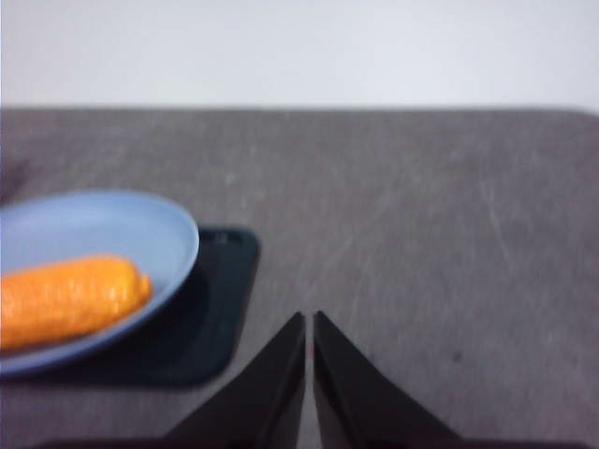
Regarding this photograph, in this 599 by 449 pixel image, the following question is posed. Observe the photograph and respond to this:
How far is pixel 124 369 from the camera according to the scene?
24.7 centimetres

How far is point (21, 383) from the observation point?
0.244m

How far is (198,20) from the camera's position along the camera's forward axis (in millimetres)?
637

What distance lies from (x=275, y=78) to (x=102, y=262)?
1.644ft

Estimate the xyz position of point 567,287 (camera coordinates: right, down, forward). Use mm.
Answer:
(195, 48, 318)

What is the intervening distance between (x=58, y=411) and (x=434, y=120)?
0.594m

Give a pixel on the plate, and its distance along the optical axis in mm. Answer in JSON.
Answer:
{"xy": [113, 229], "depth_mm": 359}

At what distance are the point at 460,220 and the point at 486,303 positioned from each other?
0.375 ft

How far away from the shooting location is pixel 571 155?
529mm

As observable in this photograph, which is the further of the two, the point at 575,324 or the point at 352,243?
the point at 352,243

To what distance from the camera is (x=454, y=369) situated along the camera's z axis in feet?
0.834

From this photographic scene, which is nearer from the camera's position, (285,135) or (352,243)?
(352,243)

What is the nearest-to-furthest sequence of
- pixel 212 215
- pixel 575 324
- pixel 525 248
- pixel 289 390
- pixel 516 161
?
pixel 289 390
pixel 575 324
pixel 525 248
pixel 212 215
pixel 516 161

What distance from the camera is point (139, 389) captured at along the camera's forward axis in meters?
0.241

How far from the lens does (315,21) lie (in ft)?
2.088

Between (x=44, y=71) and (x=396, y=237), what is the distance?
2.093 ft

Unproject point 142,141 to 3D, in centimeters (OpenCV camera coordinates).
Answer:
(-21.9, -10.9, 56.5)

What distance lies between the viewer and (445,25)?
0.638 m
